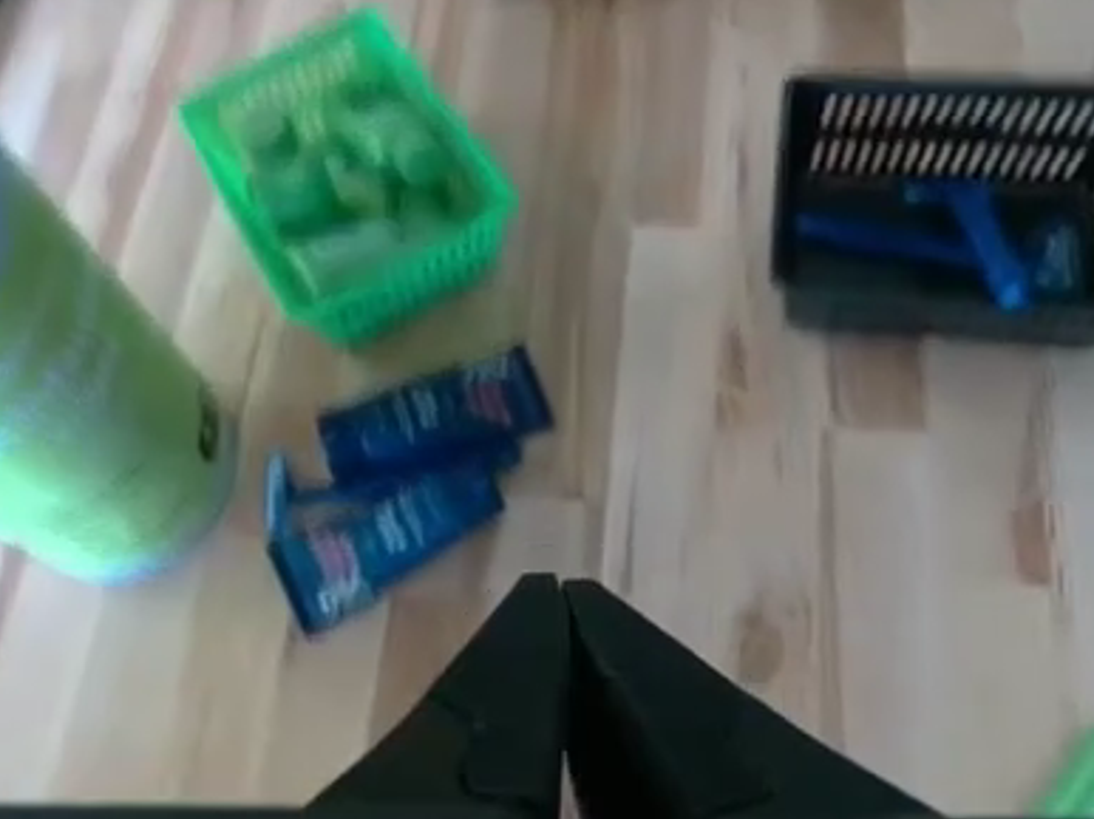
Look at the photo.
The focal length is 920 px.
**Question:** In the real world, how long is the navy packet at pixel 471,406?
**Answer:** Estimated 101 mm.

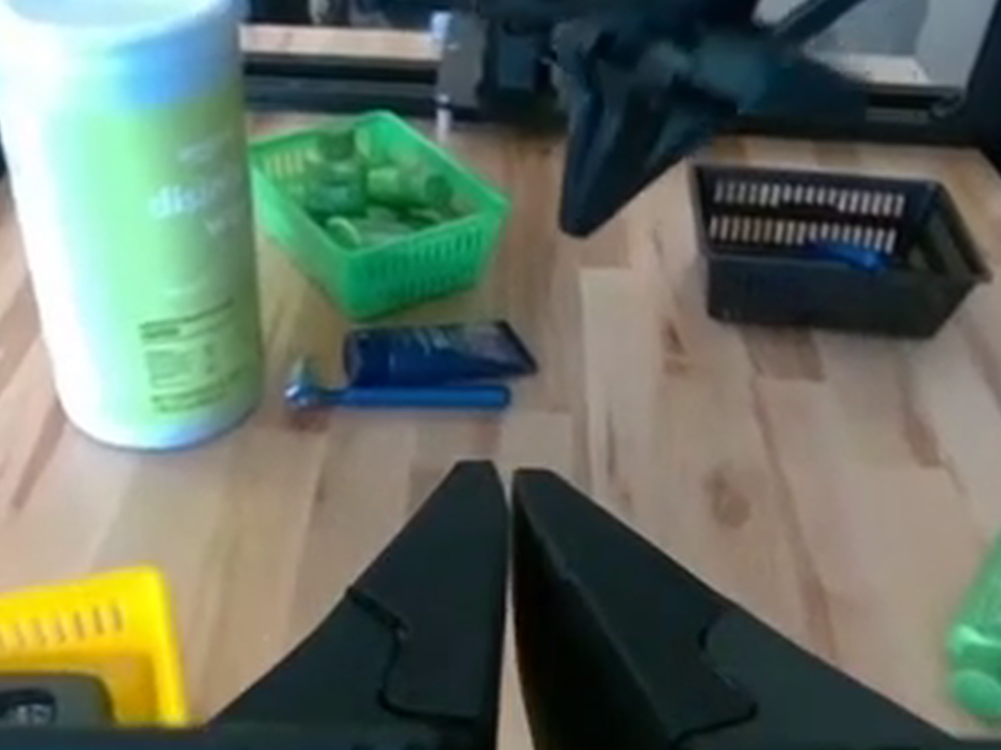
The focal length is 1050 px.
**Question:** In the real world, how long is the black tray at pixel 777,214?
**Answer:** Estimated 164 mm.

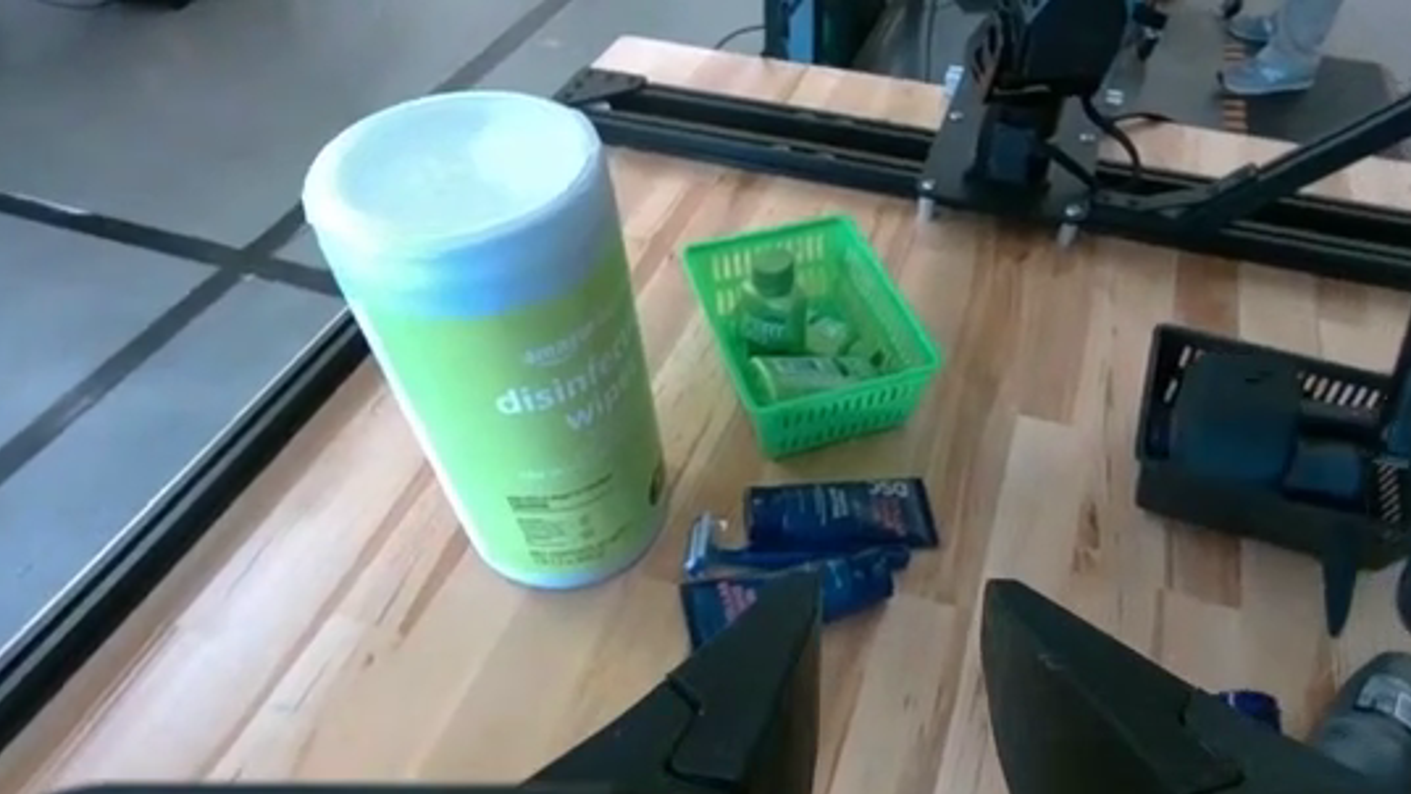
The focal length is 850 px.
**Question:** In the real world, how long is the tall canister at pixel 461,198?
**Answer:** Estimated 227 mm.

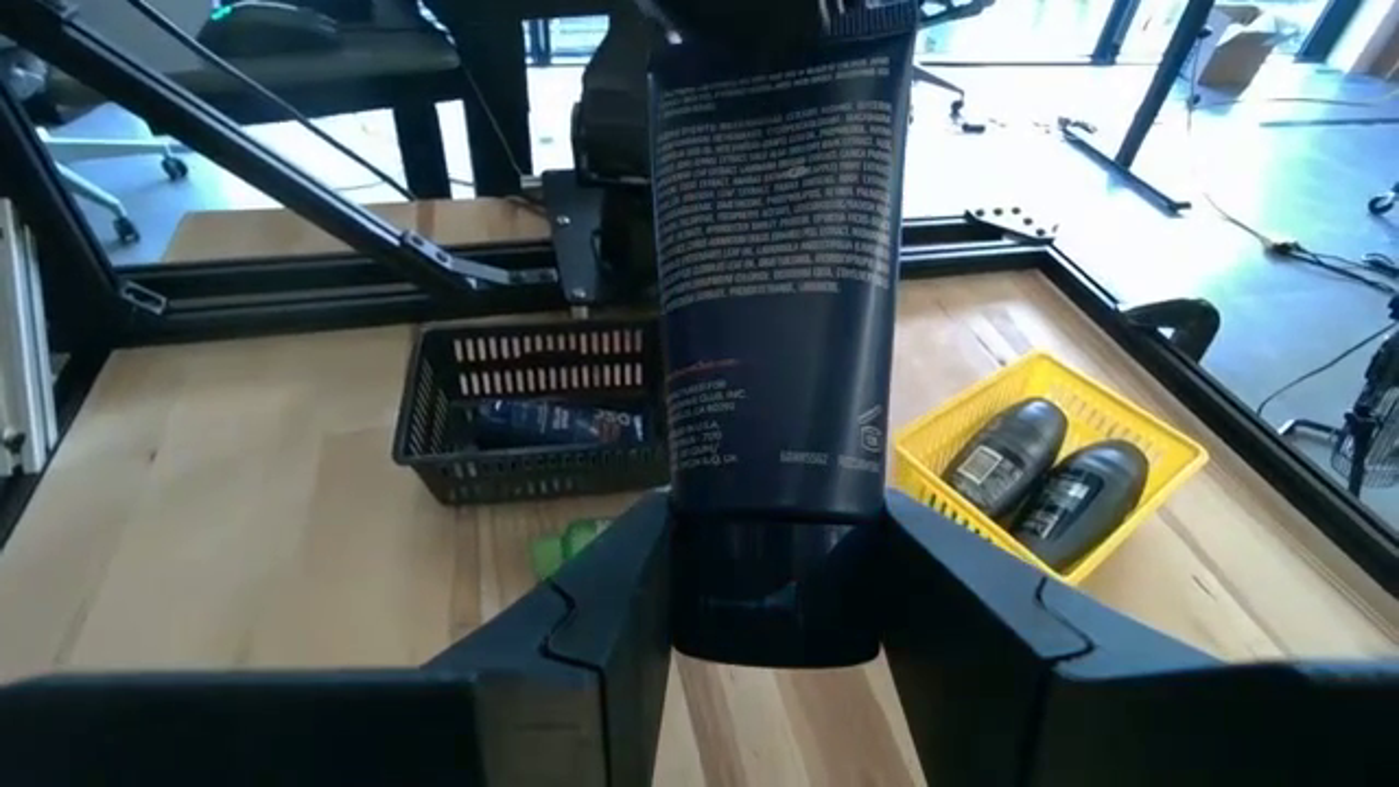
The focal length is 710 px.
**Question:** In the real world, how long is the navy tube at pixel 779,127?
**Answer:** Estimated 88 mm.

